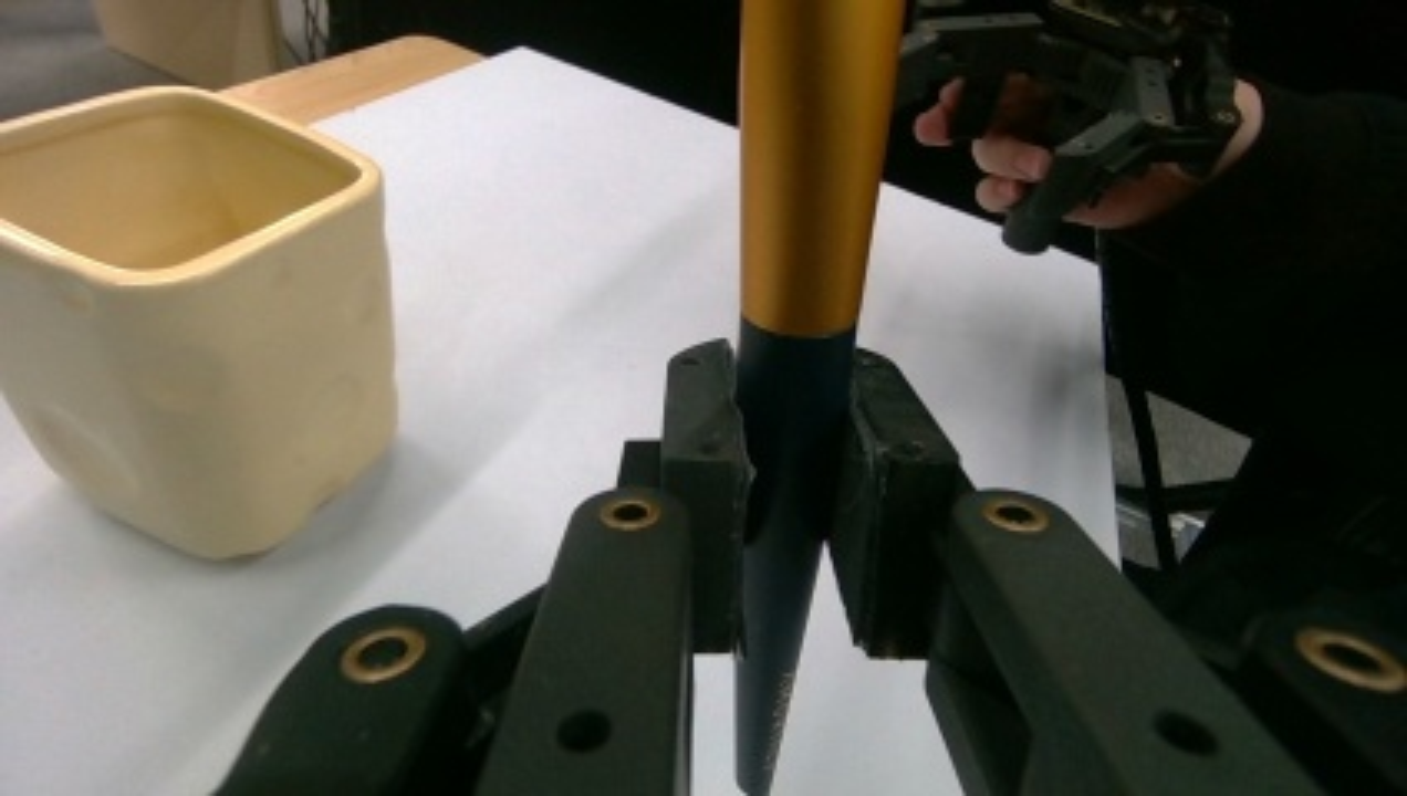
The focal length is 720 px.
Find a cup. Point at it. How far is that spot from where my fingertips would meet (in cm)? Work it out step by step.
Where the fingertips would meet: at (767, 410), depth ≈ 11.2 cm
Cup: at (197, 346), depth ≈ 16.8 cm
Forward = object depth - fingertip depth = 16.8 - 11.2 = 5.6 cm
Right of the fingertips ≈ -12.9 cm
Down from the fingertips ≈ -1.4 cm
Straight-line distance = √(forward² + right² + down²) = √(5.6² + (-12.9)² + (-1.4)²) = 14.1 cm
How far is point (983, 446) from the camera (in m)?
0.356
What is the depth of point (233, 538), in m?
0.214
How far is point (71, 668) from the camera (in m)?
0.197
